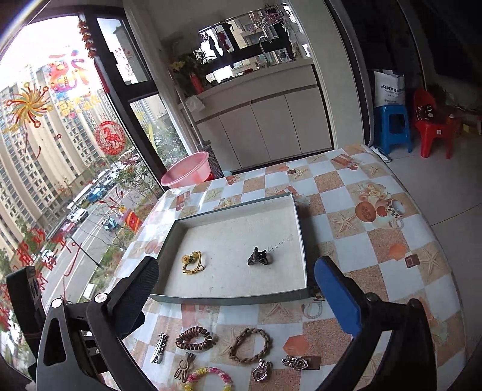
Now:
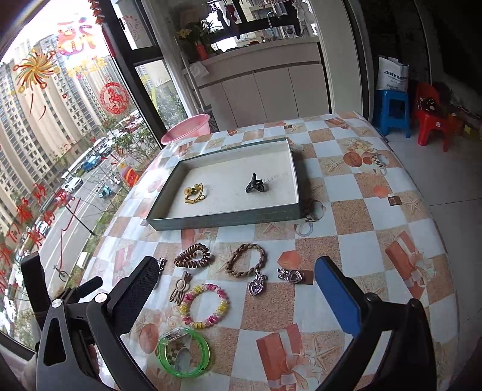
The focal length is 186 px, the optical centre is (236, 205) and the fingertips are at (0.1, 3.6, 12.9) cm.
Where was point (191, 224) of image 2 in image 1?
[190, 301]
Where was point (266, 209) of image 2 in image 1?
[270, 295]
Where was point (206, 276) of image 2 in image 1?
[209, 358]
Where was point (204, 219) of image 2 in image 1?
[203, 300]
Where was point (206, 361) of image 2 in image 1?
out of view
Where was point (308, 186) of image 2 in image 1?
[317, 254]
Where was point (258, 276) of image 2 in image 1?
[262, 363]
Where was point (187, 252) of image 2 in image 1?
[188, 333]
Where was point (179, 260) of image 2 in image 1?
[181, 342]
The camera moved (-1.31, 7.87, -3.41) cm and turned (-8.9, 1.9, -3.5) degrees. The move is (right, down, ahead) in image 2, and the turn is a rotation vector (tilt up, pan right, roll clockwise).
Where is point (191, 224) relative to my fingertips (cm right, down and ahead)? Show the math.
In image 1: (190, 301)
Lens distortion: too large to triangulate
Depth by eye: about 32.7 cm
Right of the camera: about -8.1 cm
Down from the camera: about 3.5 cm
Offset = (right, down, depth) - fingertips = (-8.1, 3.5, 32.7) - (0.1, 3.6, 12.9) = (-8.2, -0.1, 19.8) cm
Is that point where the fingertips would close? no
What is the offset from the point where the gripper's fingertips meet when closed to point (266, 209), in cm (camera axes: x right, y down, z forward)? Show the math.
In image 1: (270, 295)
Lens distortion: too large to triangulate
Depth by eye: about 27.0 cm
Right of the camera = (x - centre x) * depth / focal length = (266 - 236) * 27.0 / 186 = 4.4 cm
Down from the camera = (y - centre y) * depth / focal length = (209 - 205) * 27.0 / 186 = 0.6 cm
Offset = (right, down, depth) - fingertips = (4.4, 0.6, 27.0) - (0.1, 3.6, 12.9) = (4.3, -3.0, 14.1) cm
Is that point where the fingertips would close? no
